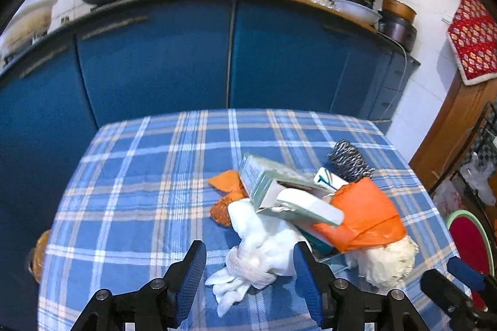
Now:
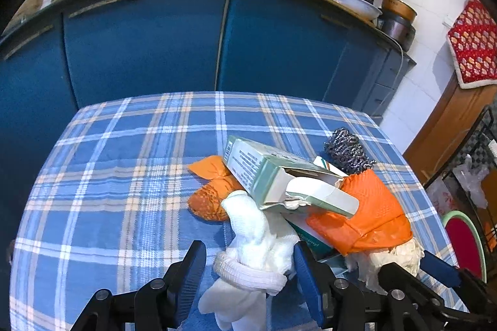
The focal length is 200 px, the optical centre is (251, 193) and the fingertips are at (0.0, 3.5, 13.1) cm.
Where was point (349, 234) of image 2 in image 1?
[346, 234]
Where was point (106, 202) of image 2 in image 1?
[136, 213]
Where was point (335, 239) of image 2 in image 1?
[334, 238]
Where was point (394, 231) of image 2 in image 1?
[387, 231]
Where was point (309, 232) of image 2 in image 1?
[311, 234]
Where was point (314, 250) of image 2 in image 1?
[317, 250]
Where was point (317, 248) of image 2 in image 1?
[320, 247]
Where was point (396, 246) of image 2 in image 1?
[390, 244]
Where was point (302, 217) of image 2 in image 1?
[306, 221]
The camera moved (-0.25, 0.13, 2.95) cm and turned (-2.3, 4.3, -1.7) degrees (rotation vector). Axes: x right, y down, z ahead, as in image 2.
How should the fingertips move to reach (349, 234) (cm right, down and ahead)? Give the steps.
Same point in image 1: (346, 234)
Lens distortion: noticeable, but triangulation still works here
With the camera's turn undone = (346, 234) rotated by (2.3, -4.3, 1.7) degrees = (327, 227)
Disparity in x = 327 − 349 = -22 px
Pixels from centre = 327 − 251 = 76 px
Depth = (focal length × move right − pixels from centre × move ahead) ÷ disparity = (200 × (-0.25) − 76 × 2.95) ÷ (-22) = (-50 − 224.2) ÷ (-22) = -274.2 ÷ (-22) = 12.5 cm
Right of the camera ≈ 6.9 cm
Down from the camera ≈ 2.8 cm
Offset = (right, down, depth) − fingertips = (6.9, 2.8, 12.5) − (0.0, 3.5, 13.1) = (6.9, -0.7, -0.6) cm
Is that point where the fingertips would close? no
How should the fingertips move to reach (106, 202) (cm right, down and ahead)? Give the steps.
Same point in image 1: (136, 213)
Lens distortion: too large to triangulate
Estimated depth ≈ 14.5 cm
Right of the camera ≈ -13.1 cm
Down from the camera ≈ 0.8 cm
Offset = (right, down, depth) − fingertips = (-13.1, 0.8, 14.5) − (0.0, 3.5, 13.1) = (-13.1, -2.7, 1.4) cm
Is that point where the fingertips would close? no
